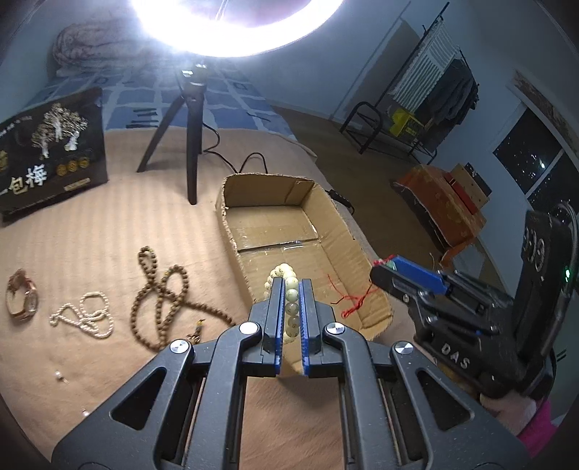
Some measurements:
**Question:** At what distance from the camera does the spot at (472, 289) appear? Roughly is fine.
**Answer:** approximately 13 centimeters

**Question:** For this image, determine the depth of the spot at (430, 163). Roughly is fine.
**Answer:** approximately 252 centimeters

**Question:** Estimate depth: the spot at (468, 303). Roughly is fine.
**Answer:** approximately 13 centimeters

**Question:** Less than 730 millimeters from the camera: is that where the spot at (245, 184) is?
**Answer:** yes

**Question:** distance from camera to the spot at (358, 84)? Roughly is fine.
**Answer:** approximately 171 centimeters

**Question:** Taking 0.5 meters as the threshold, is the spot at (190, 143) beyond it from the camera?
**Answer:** no

